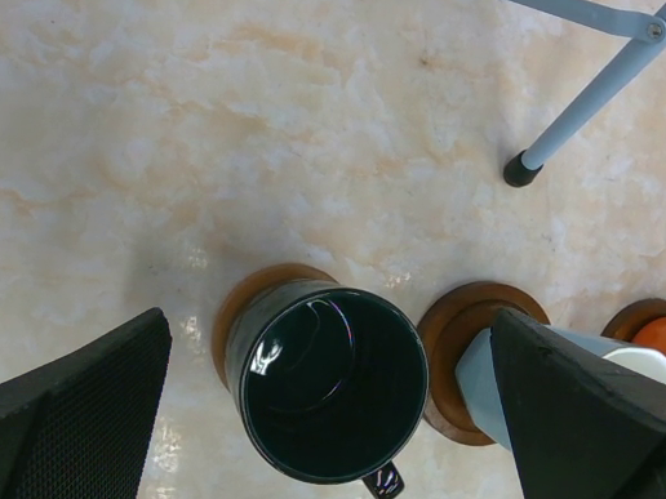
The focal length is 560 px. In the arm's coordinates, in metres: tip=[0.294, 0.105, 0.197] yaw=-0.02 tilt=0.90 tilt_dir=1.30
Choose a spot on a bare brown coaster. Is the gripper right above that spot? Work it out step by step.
Bare brown coaster: at (462, 312)
Going straight down, the gripper lands at: (235, 283)
Gap right in the image: about 0.145 m
Gap up in the image: about -0.021 m
Image right, in the arm's axes = (cos(yaw), sin(yaw)) = (cos(-0.02), sin(-0.02)) = (1.000, -0.020)
Image up, in the arm's axes = (-sin(yaw), cos(yaw)) = (0.020, 1.000)
Move = gap right * image right + gap up * image up = 0.145 * (1.000, -0.020) + (-0.021) * (0.020, 1.000) = (0.145, -0.024) m
New position = tip + move = (0.294, 0.105) + (0.145, -0.024) = (0.439, 0.081) m
Distance to move = sqrt(0.145^2 + (-0.024)^2) = 0.147 m
Lined up (within 0.02 m)? 0.147 >= 0.02, so no
